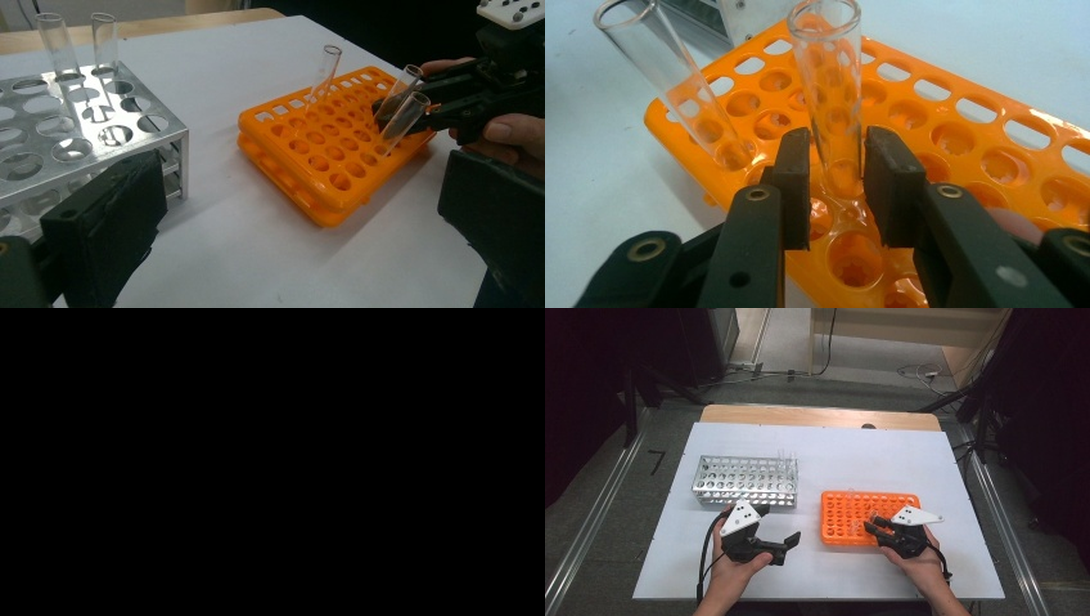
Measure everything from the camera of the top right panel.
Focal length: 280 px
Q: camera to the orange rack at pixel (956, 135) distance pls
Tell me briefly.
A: About 12.3 centimeters.
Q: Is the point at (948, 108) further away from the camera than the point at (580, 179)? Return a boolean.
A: false
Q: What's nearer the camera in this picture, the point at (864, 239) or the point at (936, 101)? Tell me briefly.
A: The point at (864, 239) is nearer the lens.
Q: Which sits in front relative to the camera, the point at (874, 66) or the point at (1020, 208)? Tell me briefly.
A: The point at (1020, 208) is in front.
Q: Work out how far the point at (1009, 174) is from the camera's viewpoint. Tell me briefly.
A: The depth is 11.0 centimeters.
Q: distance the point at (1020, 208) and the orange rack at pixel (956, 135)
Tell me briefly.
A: Somewhere around 3.8 centimeters.
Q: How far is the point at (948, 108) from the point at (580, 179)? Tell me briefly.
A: I'd say 22.5 centimeters.
